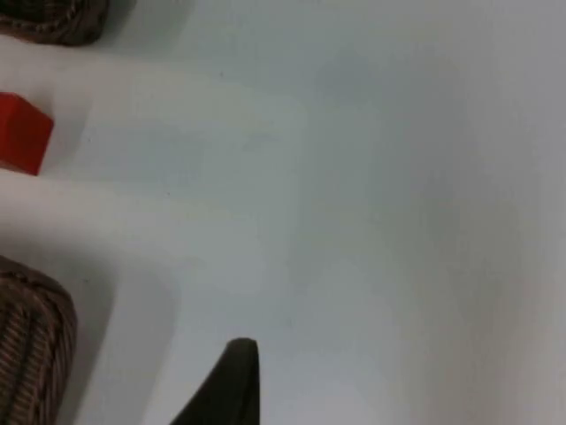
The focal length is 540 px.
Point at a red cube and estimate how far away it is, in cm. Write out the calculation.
Pixel: (24, 132)
Edge pixels: (26, 101), (26, 173)
Apparent size = 173 - 101 = 72 px
True size ≈ 5.7 cm
Depth = focal length * true size / apparent size = 540 * 5.7 / 72 = 42.8 cm
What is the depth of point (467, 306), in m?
0.374
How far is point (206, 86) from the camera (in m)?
0.443
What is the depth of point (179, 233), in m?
0.417
